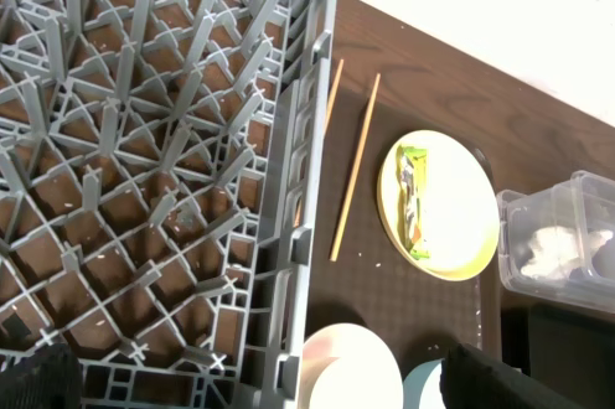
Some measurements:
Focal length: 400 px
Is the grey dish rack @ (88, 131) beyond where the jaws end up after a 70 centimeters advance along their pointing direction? No
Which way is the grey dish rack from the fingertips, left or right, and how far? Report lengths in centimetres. Left by 14.6 centimeters
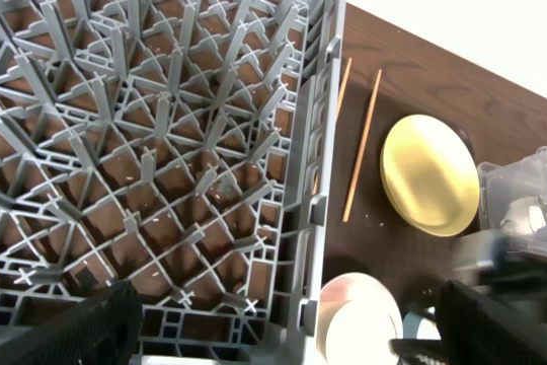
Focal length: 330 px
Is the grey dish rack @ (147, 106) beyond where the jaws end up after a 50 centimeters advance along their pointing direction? No
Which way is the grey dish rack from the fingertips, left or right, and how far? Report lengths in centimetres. Left by 14.6 centimeters
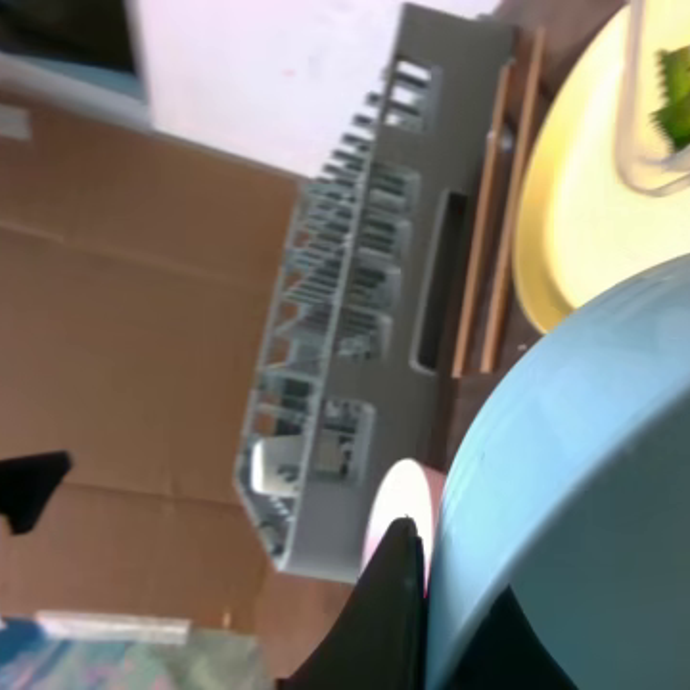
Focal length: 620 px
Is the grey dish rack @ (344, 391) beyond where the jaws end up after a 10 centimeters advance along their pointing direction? Yes
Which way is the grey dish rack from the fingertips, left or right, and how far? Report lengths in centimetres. Left by 6.3 centimeters
